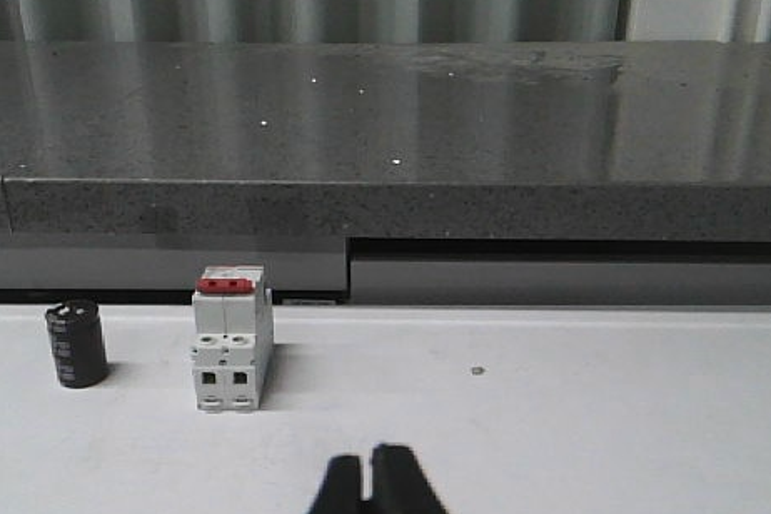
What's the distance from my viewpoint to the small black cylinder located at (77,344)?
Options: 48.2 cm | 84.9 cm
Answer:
48.2 cm
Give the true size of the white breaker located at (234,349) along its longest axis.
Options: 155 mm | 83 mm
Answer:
83 mm
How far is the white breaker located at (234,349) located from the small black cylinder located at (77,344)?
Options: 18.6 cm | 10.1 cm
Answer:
10.1 cm
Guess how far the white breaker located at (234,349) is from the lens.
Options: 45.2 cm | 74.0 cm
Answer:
45.2 cm
